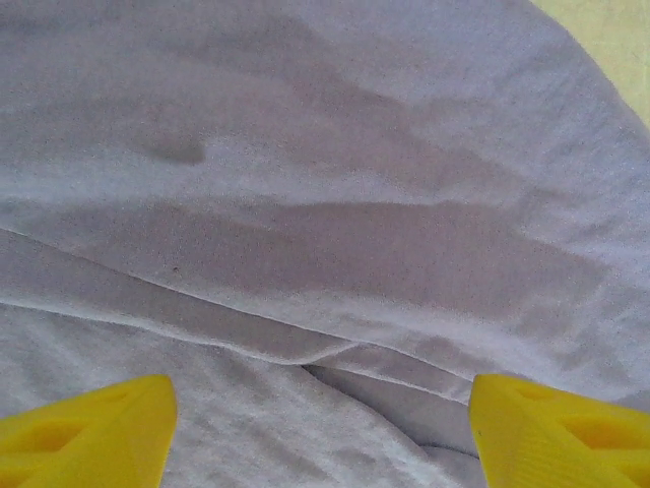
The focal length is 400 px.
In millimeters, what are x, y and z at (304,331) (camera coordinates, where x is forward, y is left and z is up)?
(127, 5, -28)

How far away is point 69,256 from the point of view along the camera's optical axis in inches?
4.38

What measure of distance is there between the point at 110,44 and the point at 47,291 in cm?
7.0

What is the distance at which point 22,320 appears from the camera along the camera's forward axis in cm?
11.3

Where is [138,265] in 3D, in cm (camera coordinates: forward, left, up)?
(11.5, 5.2, -0.6)

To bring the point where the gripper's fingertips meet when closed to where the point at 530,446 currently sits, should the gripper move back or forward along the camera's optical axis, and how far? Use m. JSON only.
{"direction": "back", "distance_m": 0.024}

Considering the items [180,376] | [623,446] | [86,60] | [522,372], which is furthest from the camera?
[522,372]

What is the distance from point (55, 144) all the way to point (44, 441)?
7.4 centimetres

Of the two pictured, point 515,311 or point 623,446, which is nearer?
point 623,446

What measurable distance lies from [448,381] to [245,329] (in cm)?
7.4

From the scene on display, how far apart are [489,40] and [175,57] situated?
0.09 metres

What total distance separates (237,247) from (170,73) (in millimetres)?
51

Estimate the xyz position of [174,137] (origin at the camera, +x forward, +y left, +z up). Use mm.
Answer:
(110, 40, 30)

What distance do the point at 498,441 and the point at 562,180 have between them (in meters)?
0.09

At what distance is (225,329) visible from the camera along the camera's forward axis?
123 mm

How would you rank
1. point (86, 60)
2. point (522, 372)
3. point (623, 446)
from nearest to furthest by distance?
point (623, 446), point (86, 60), point (522, 372)

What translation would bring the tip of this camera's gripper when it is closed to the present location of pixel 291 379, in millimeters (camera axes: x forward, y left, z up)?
(37, 10, -9)

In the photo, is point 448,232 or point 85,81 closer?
point 85,81

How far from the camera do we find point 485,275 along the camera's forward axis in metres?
0.13

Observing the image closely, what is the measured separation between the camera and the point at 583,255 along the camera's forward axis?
0.14 metres

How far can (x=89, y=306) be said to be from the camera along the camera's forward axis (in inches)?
4.52

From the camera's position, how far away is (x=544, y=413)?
7.0 centimetres

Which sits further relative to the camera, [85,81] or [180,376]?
[180,376]

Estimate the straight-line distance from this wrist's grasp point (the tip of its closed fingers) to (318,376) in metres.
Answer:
0.04

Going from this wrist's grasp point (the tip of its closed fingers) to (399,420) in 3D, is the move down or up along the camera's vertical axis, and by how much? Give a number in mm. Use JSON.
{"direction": "down", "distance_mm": 27}

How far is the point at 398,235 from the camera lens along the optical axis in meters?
0.13

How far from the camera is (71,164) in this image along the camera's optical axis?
107 mm
